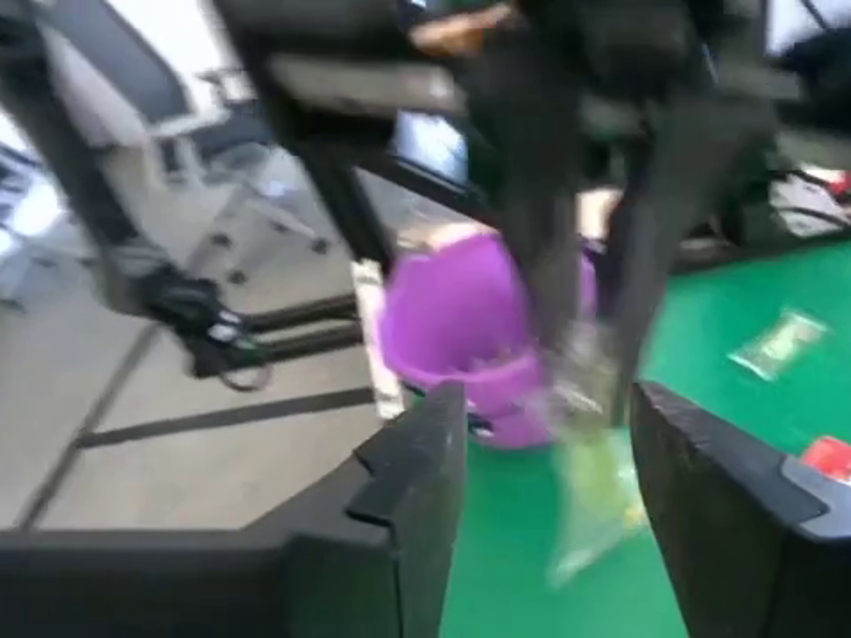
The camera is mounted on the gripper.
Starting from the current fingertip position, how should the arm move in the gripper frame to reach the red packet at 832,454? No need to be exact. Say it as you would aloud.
Right: twenty-one centimetres, down: seventeen centimetres, forward: twenty-four centimetres.

